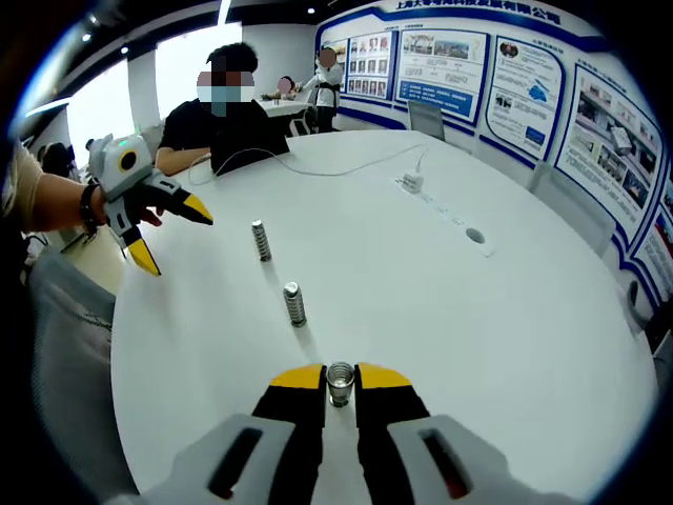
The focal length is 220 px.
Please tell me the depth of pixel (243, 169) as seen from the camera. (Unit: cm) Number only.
49.7
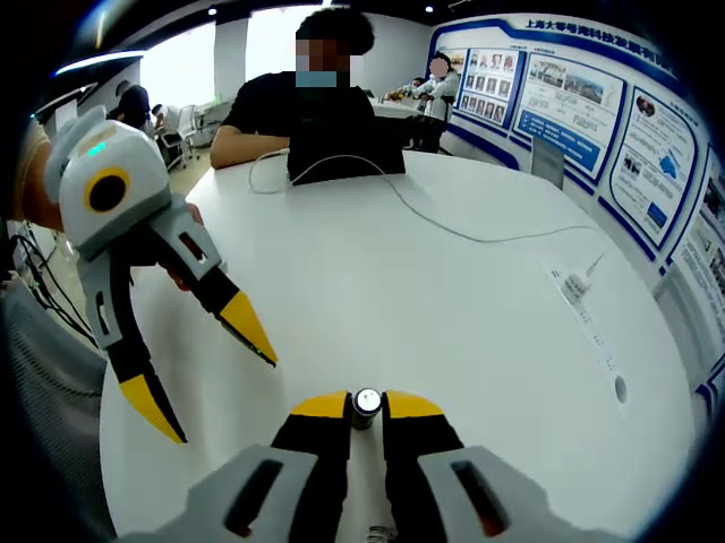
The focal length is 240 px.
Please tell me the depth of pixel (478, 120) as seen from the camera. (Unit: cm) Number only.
227.0
